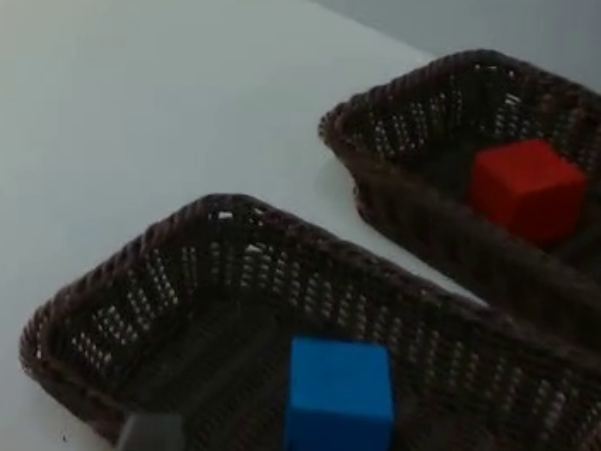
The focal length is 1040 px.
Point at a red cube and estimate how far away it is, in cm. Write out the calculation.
Location: (531, 192)
Edge pixels: (476, 157), (579, 217)
Size in pixels = sqrt((579 - 476)^2 + (217 - 157)^2) = 119 px
True size ≈ 7.6 cm
Distance = focal length * true size / size in pixels = 1040 * 7.6 / 119 = 66.4 cm
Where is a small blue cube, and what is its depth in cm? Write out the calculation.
Location: (338, 427)
Edge pixels: (286, 407), (394, 416)
Size in pixels = sqrt((394 - 286)^2 + (416 - 407)^2) = 108 px
True size ≈ 5.1 cm
Distance = focal length * true size / size in pixels = 1040 * 5.1 / 108 = 49.1 cm
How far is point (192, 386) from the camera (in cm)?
58.2
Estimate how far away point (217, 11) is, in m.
1.006
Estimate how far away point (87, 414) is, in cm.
50.6
